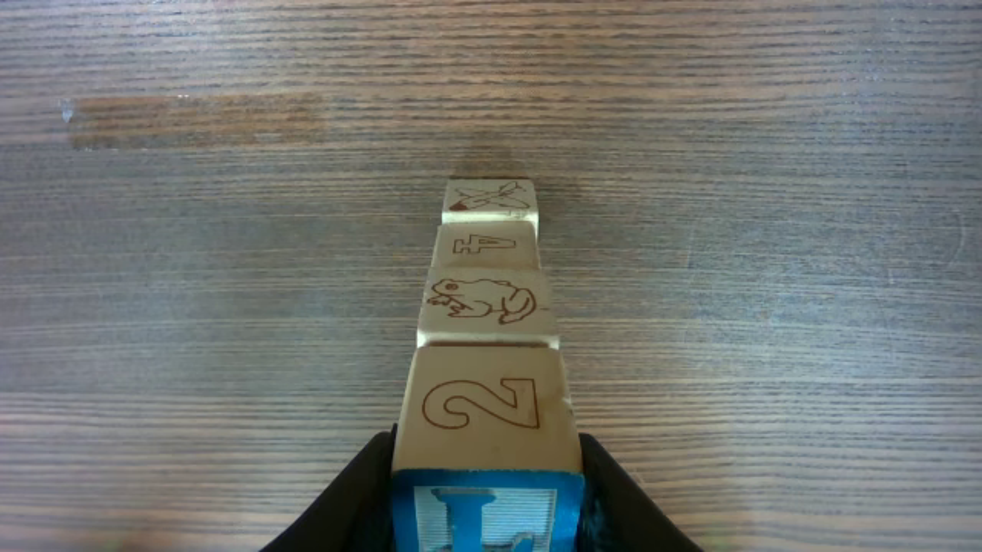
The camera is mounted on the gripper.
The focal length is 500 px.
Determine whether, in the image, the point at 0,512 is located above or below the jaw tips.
below
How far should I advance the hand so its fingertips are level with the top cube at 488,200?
8.4 centimeters
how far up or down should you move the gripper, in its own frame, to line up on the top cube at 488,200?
up by 2.6 centimeters
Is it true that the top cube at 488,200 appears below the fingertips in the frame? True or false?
false
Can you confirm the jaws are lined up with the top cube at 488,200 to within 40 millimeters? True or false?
true
